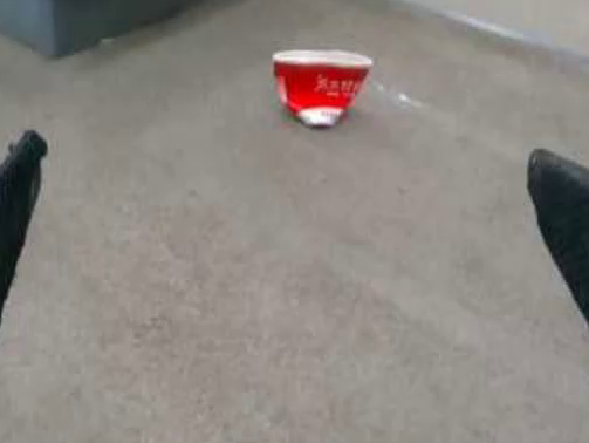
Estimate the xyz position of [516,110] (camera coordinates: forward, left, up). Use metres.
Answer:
(1.033, -0.386, 0.145)

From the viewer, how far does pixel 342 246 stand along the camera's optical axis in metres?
0.70

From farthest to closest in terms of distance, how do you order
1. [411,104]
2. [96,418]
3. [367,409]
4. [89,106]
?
[411,104] > [89,106] > [367,409] > [96,418]

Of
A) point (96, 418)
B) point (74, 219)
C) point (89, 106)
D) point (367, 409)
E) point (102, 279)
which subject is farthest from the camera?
point (89, 106)

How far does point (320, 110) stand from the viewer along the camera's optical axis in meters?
0.92

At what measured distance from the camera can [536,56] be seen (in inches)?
48.89

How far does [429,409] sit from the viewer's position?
20.93 inches

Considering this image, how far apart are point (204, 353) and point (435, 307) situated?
9.86 inches

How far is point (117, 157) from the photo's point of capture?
0.79 metres

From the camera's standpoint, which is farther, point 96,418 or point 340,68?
point 340,68

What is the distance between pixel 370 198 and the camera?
78.1 cm

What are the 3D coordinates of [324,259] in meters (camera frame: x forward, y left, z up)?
(0.677, -0.034, -0.034)

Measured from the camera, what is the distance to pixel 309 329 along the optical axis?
589 mm

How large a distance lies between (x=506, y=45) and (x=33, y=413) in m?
1.12

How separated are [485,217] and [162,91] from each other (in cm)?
52.4

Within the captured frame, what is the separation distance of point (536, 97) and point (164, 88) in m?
0.67

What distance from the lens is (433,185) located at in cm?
82.1

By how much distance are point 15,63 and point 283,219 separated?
0.57 metres

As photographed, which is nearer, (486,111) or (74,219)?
(74,219)

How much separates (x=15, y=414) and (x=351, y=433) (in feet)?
0.94

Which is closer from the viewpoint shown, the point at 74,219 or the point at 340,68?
the point at 74,219

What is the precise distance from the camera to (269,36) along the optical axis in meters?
1.16

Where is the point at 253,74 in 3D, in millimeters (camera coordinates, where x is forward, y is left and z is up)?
(1034, 76, 199)
